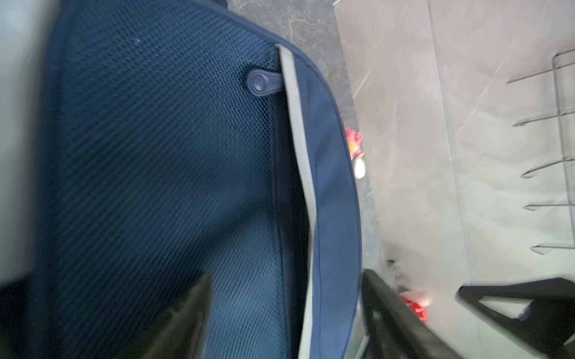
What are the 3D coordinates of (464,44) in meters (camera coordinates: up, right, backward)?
(0.238, 0.359, -0.403)

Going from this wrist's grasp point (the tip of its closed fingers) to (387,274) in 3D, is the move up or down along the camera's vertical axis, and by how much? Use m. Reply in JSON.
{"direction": "down", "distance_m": 0.218}

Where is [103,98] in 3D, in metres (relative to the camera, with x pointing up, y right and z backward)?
(0.023, -0.062, -0.069)

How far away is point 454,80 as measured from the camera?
427mm

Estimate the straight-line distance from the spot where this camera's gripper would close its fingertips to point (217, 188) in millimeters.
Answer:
54

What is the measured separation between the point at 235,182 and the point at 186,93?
4.3cm

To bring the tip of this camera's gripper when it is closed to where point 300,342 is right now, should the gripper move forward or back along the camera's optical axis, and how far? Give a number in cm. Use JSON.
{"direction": "forward", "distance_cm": 2.3}

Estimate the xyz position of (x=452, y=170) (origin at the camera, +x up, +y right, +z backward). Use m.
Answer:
(0.003, 0.388, -0.469)

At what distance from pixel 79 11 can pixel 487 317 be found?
29.6 centimetres

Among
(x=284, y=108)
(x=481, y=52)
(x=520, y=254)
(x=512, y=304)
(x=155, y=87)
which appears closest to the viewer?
(x=155, y=87)

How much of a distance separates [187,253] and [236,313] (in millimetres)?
39

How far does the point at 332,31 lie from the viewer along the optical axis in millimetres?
469

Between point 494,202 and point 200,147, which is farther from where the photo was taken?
point 494,202

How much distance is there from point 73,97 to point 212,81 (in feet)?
0.160

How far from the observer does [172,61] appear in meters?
0.083

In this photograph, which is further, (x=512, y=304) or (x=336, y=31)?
(x=336, y=31)

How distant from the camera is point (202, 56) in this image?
0.092 metres

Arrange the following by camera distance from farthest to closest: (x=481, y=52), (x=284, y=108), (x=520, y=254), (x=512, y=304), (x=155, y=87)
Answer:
1. (x=520, y=254)
2. (x=481, y=52)
3. (x=512, y=304)
4. (x=284, y=108)
5. (x=155, y=87)

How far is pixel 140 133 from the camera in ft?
0.249

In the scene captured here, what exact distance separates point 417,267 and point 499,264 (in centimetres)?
17.1

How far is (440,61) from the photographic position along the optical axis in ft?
1.417

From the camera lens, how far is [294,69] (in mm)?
117

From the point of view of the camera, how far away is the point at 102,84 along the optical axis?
6.8cm

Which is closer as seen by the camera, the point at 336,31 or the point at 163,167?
the point at 163,167

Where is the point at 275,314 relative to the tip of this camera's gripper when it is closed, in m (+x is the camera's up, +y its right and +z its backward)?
(-0.024, -0.005, -0.018)

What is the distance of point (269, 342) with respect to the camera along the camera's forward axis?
109 millimetres

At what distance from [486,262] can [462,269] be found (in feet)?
0.181
